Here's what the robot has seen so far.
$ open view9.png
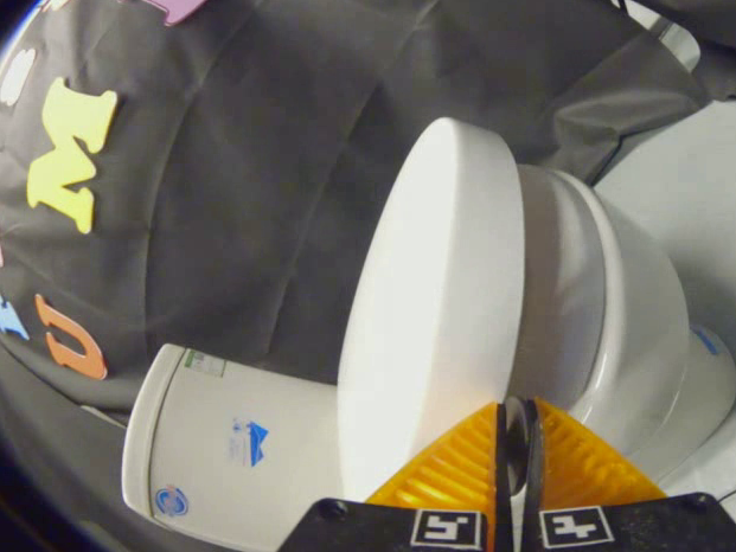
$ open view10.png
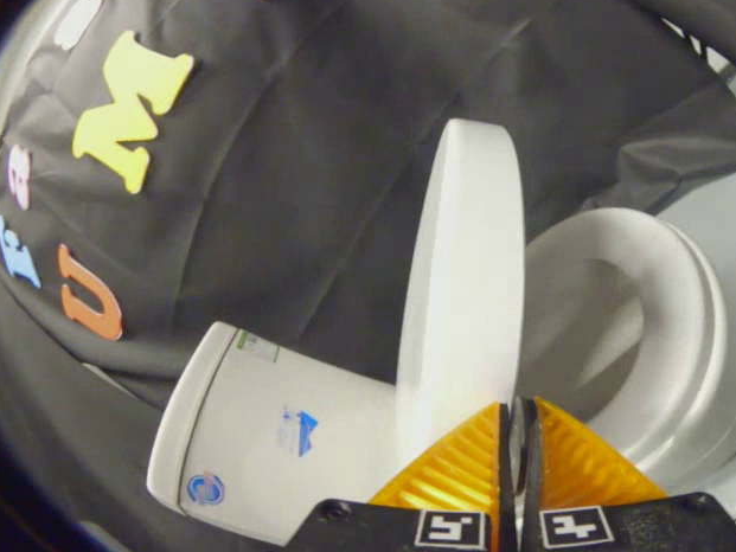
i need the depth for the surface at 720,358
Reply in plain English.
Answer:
The camera's distance to the surface at 720,358 comes out to 164 mm.
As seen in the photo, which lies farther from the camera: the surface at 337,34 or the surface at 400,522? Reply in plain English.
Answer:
Out of the surface at 337,34 and the surface at 400,522, the one further from the camera is the surface at 337,34.
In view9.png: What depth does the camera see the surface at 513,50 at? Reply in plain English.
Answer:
The surface at 513,50 lies at roughly 625 mm from the camera.
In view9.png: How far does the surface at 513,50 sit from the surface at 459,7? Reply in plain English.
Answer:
distance from the surface at 459,7 to the surface at 513,50 is roughly 165 mm
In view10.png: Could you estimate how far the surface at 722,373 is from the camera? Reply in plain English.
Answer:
The surface at 722,373 has a depth from the camera of 162 mm.
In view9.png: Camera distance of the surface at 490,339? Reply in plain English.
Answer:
Measured from the camera, the surface at 490,339 is 139 mm away.
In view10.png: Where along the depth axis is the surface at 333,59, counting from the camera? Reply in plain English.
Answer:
The estimated depth of the surface at 333,59 from the camera is 721 mm.
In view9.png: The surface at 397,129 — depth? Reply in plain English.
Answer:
The surface at 397,129 appears at a camera distance of 800 mm.
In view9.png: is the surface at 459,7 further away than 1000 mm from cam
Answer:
no
